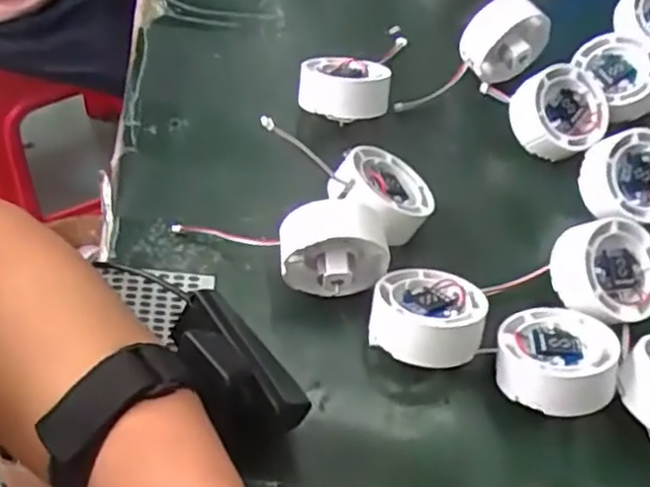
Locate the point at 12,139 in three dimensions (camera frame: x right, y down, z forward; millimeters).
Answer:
(-442, -147, 994)

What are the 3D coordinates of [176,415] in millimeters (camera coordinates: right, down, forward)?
(-55, 64, 264)

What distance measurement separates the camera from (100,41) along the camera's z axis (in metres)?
0.824

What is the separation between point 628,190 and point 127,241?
11.18 inches

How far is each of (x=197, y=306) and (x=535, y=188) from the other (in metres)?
0.237

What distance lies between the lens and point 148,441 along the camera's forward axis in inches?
9.90

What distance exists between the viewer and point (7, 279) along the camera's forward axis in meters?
0.306

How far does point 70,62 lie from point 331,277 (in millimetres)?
627

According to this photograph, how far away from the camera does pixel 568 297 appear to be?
0.376 m

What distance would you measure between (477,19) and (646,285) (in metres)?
0.197

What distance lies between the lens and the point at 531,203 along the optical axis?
0.448 m

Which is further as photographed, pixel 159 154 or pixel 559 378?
pixel 159 154

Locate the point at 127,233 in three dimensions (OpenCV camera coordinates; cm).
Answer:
(-10.9, -0.5, 39.1)

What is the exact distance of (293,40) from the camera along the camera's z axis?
1.686 feet

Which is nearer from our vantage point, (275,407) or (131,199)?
(275,407)

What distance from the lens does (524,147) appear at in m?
0.455

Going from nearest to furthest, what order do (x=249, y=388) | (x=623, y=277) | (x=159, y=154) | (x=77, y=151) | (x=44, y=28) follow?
(x=249, y=388) < (x=623, y=277) < (x=159, y=154) < (x=44, y=28) < (x=77, y=151)

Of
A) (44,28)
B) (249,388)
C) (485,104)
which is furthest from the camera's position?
(44,28)

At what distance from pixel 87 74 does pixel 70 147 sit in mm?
825

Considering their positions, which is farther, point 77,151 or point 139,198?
point 77,151

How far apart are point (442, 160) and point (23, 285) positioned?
0.890ft

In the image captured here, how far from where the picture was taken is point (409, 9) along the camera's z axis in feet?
1.766

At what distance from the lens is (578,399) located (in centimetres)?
33.0
